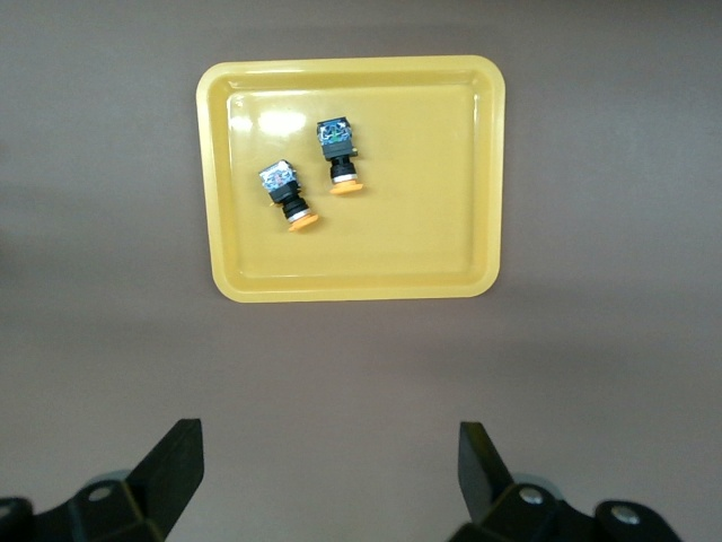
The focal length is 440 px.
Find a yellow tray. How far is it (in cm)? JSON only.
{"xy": [420, 234], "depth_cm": 52.5}
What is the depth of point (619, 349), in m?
0.55
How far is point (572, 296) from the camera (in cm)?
53.7
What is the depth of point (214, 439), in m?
0.58
